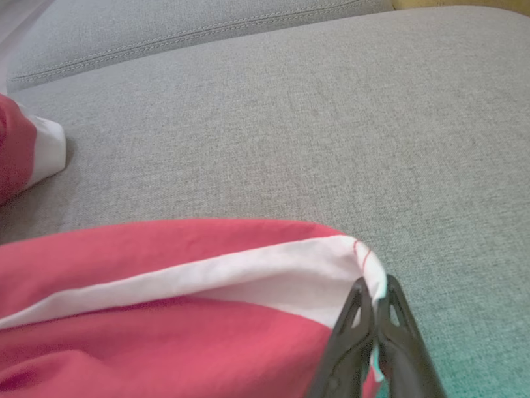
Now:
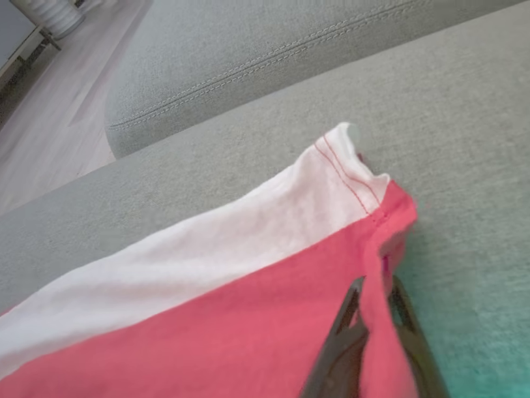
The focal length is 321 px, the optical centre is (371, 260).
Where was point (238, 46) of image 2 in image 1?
[143, 27]
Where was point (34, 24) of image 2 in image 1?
out of view
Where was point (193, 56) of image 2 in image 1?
[103, 29]
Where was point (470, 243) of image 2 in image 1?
[255, 102]
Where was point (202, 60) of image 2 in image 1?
[110, 33]
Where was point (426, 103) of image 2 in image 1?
[255, 54]
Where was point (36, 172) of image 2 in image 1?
out of view
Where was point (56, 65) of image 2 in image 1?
out of view
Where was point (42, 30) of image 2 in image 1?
out of view
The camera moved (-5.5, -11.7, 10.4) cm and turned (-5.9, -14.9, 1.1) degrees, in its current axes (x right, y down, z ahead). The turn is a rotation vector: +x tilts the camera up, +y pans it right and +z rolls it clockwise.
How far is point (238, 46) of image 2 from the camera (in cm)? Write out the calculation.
In image 1: (143, 27)
Lens distortion: too large to triangulate
Depth by eye ≈ 31.4 cm
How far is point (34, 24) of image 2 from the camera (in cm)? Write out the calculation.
In image 1: out of view, so can't triangulate
Depth by eye ≈ 192.8 cm
